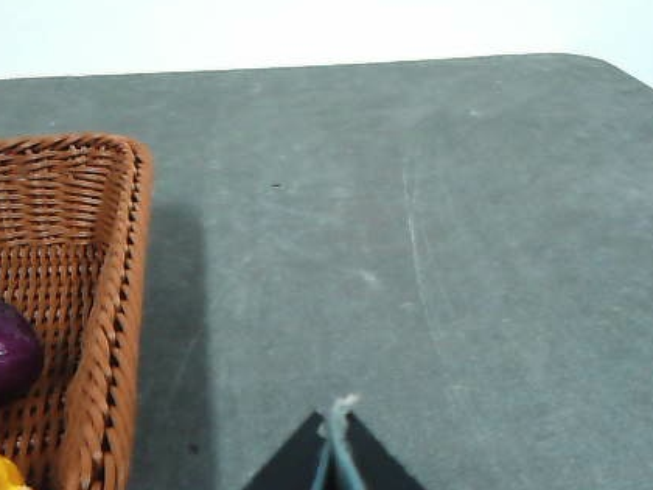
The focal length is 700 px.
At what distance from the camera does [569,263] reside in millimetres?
399

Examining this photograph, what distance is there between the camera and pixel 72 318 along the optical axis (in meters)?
0.342

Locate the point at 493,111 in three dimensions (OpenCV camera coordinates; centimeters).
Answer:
(14.5, -11.6, 61.7)

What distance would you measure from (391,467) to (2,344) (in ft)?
0.712

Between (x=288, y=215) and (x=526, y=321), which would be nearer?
(x=526, y=321)

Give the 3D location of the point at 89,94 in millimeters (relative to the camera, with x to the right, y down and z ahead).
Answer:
(-216, -137, 657)

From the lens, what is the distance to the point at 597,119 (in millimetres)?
598

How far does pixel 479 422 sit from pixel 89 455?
0.163 metres

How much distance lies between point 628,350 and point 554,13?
1.690 feet

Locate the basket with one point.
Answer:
(87, 308)

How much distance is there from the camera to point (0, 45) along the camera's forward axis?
2.225ft

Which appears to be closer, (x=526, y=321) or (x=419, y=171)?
(x=526, y=321)

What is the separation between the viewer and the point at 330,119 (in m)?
0.606

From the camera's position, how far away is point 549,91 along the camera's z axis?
0.663m

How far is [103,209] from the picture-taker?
0.391 meters

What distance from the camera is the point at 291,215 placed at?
0.455 m

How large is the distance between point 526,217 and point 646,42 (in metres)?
0.448

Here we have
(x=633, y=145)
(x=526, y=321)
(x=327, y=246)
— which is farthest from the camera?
(x=633, y=145)
